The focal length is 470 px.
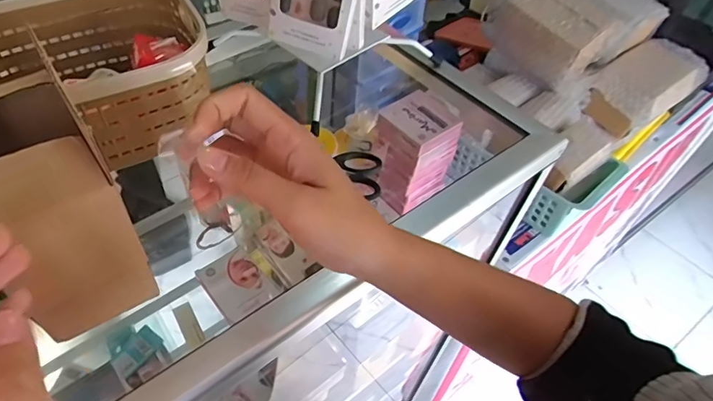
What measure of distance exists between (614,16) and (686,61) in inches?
5.48

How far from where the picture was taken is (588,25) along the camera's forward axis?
0.66 meters

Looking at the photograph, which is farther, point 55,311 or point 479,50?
point 479,50

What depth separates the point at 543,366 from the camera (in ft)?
1.15

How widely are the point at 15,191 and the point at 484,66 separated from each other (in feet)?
2.40

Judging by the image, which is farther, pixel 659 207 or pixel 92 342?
pixel 659 207

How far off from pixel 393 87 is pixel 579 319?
0.51 metres

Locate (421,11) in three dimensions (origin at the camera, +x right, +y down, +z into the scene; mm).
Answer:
(95, -286, 741)

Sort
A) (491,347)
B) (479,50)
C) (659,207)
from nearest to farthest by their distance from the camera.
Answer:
(491,347) < (479,50) < (659,207)

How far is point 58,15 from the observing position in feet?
1.42

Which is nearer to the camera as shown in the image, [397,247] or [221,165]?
[221,165]

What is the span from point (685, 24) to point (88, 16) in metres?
1.02

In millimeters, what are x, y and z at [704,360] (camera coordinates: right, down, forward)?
(1045, 485, 1501)

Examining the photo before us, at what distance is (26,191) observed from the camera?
0.23 meters

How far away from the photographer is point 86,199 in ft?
0.84

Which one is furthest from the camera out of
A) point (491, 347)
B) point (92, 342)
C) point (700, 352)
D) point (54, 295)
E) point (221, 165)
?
point (700, 352)

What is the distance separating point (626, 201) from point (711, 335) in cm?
88.4

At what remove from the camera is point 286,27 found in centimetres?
40.6

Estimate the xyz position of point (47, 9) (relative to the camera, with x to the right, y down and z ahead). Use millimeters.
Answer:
(-290, -179, 427)

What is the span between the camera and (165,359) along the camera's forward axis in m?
0.73

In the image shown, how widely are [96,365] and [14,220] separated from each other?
597 mm

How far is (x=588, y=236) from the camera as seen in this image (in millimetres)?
933

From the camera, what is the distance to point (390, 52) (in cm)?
59.1
